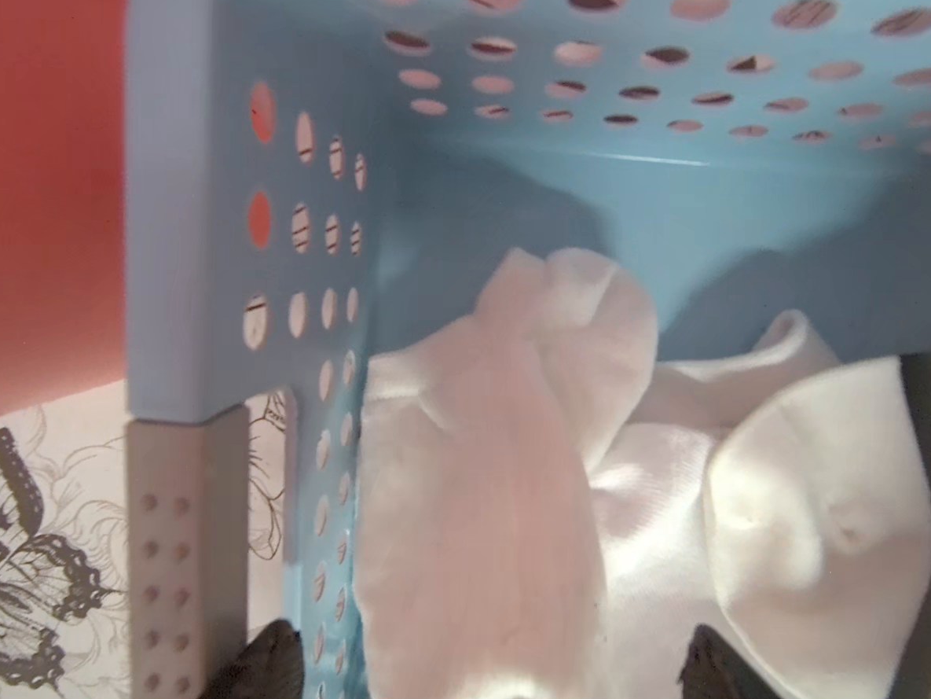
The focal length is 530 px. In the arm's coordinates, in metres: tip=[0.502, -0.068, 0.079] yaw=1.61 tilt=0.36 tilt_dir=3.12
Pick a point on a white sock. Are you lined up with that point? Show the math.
White sock: at (482, 465)
Spot straight below the gripper: (493, 654)
Error right in the picture ≈ -0.002 m
Error up in the picture ≈ 0.027 m
Picture right, in the arm's axes = (cos(yaw), sin(yaw)) = (cos(1.61), sin(1.61)) = (-0.039, 0.999)
Picture up, in the arm's axes = (-sin(yaw), cos(yaw)) = (-0.999, -0.039)
Move = error right × picture right + error up × picture up = -0.002 × (-0.039, 0.999) + 0.027 × (-0.999, -0.039) = (-0.027, -0.003) m
Goal = tip + move = (0.502, -0.068) + (-0.027, -0.003) = (0.475, -0.071) m
Length of the move = √((-0.027)² + (-0.003)²) = 0.027 m
Lined up (within 0.02 m)? 0.027 ≥ 0.02, so no
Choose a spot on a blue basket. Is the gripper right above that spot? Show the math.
Blue basket: at (173, 178)
Spot straight below the gripper: (493, 654)
Error right in the picture ≈ -0.040 m
Error up in the picture ≈ 0.074 m
Picture right, in the arm's axes = (cos(yaw), sin(yaw)) = (cos(1.61), sin(1.61)) = (-0.039, 0.999)
Picture up, in the arm's axes = (-sin(yaw), cos(yaw)) = (-0.999, -0.039)
Move = error right × picture right + error up × picture up = -0.040 × (-0.039, 0.999) + 0.074 × (-0.999, -0.039) = (-0.072, -0.043) m
Goal = tip + move = (0.502, -0.068) + (-0.072, -0.043) = (0.430, -0.111) m
Length of the move = √((-0.072)² + (-0.043)²) = 0.084 m
Lined up (within 0.02 m)? 0.084 ≥ 0.02, so no
